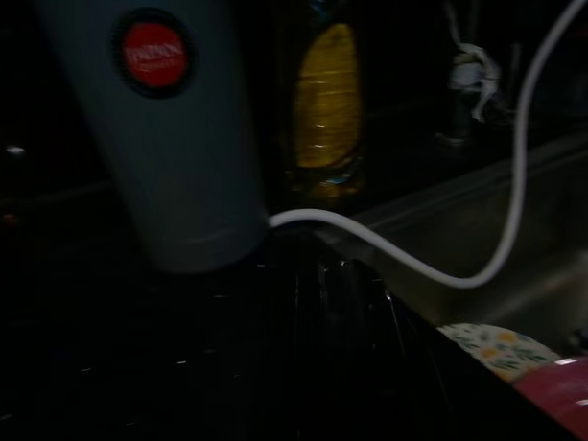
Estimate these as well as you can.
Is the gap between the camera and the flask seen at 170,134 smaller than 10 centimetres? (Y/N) N
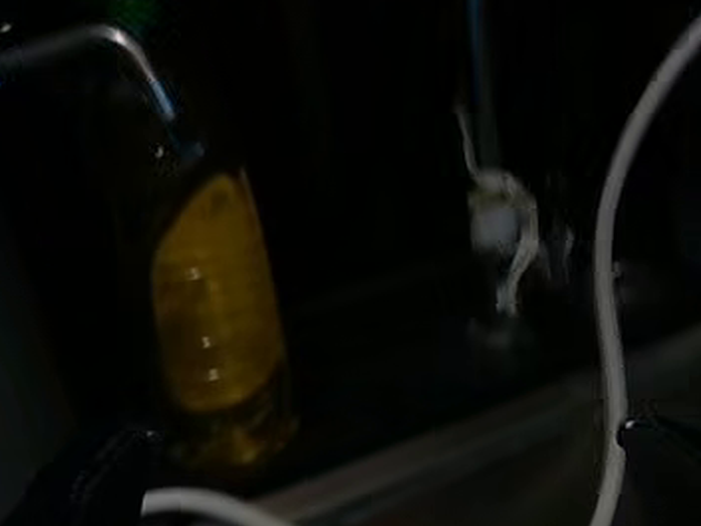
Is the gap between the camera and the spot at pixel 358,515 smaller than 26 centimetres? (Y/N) N
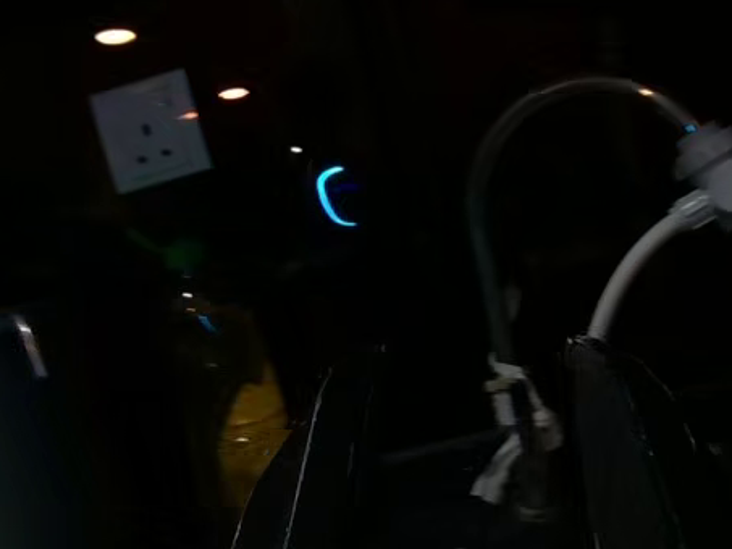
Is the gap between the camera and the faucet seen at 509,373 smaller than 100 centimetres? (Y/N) Y
